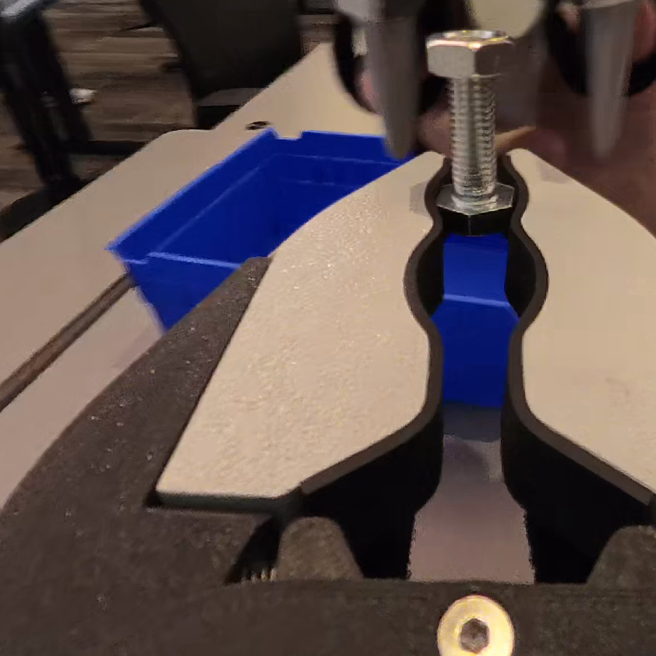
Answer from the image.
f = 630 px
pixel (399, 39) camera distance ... 14.2 centimetres
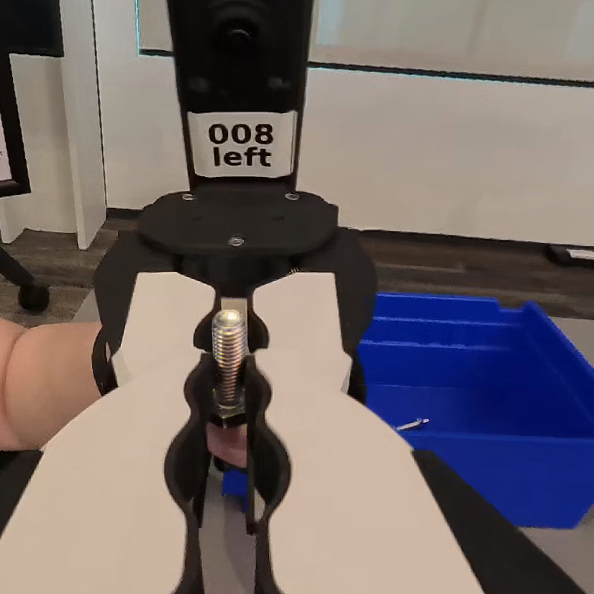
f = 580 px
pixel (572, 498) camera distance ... 44.0 centimetres
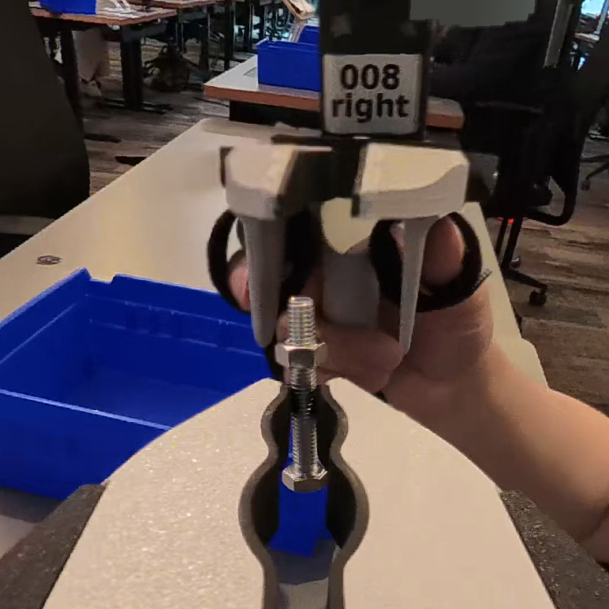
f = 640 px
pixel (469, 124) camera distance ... 213.4 centimetres
